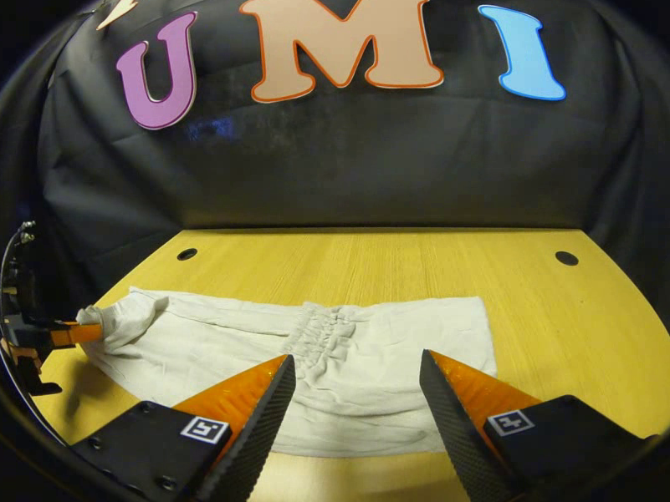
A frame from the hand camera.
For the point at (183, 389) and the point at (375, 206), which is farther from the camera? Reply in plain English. My answer is the point at (375, 206).
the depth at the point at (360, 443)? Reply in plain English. 18.5 cm or so.
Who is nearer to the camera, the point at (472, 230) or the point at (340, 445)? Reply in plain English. The point at (340, 445), by the look of it.
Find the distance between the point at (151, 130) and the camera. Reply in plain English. 46.6 cm from the camera.
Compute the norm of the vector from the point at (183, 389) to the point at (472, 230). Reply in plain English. ~64.0 cm
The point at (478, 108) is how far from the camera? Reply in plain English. It's roughly 39.3 cm from the lens.
